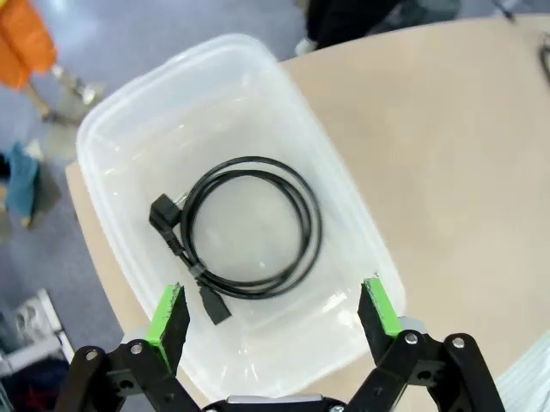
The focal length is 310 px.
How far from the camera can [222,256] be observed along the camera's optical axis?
361mm

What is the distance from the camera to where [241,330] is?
1.182 feet

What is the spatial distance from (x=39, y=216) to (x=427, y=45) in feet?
5.328

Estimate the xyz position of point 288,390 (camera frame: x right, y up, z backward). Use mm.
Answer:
(12, -161, -249)

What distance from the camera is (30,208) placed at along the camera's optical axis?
117.4cm

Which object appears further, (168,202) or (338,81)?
(338,81)

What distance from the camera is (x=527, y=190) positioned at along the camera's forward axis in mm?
395

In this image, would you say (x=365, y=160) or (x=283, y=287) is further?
(x=365, y=160)

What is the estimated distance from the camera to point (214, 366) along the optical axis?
28.3 centimetres

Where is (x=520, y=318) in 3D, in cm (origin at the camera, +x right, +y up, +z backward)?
(40.4, -17.7, -37.9)

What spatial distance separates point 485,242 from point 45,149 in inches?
67.75

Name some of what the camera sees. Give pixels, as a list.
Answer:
- clear plastic bin (113, 129)

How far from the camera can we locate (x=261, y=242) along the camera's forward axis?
0.365 meters

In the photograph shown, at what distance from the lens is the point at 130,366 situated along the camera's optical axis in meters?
0.082

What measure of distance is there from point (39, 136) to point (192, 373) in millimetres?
1589

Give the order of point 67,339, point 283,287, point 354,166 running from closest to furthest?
point 283,287, point 354,166, point 67,339

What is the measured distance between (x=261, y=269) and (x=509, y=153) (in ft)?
1.399

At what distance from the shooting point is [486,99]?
402 millimetres
